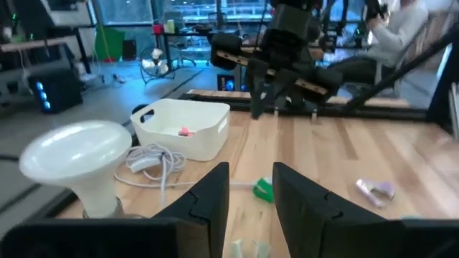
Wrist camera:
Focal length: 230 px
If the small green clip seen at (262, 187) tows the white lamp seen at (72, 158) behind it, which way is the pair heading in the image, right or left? Right.
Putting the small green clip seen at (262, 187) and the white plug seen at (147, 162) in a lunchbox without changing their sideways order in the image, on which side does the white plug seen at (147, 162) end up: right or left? Left.
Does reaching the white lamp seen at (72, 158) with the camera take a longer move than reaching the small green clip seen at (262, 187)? No.
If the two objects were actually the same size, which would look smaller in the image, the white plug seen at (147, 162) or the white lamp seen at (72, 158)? The white plug.
